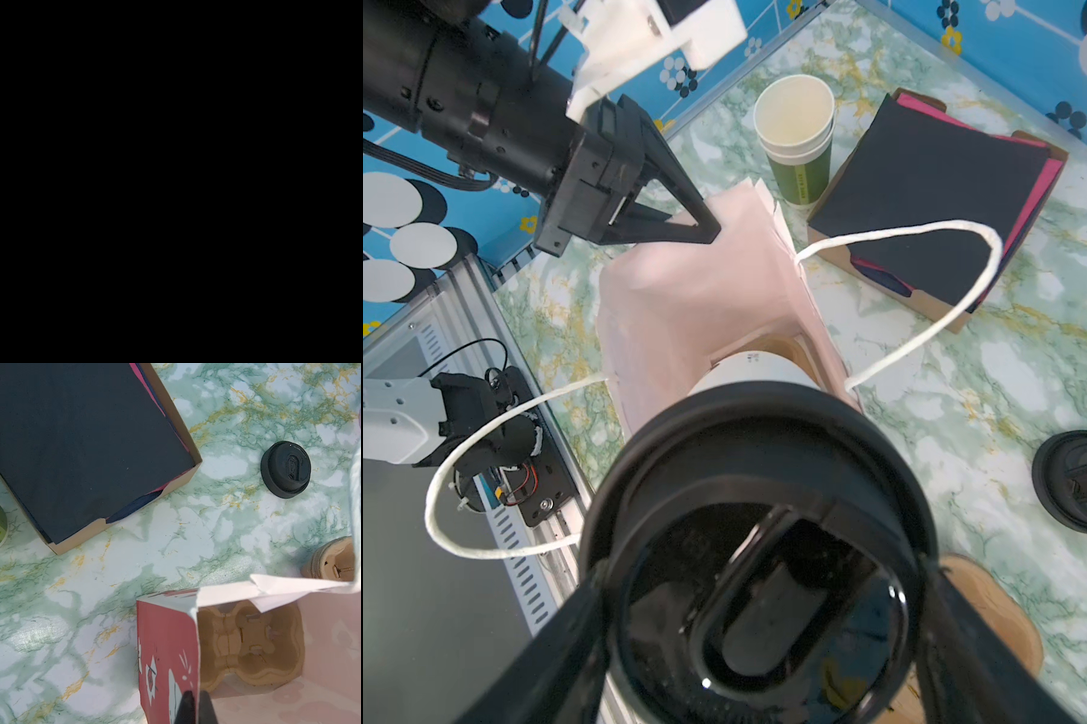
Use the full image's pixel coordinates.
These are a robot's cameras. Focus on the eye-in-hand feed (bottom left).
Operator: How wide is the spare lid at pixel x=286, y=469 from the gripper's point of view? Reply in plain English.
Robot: Roughly 8.9 centimeters.
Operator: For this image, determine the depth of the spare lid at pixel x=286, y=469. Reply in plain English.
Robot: About 40.1 centimeters.
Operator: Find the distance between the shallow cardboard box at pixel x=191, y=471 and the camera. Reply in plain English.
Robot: I'd estimate 32.9 centimeters.
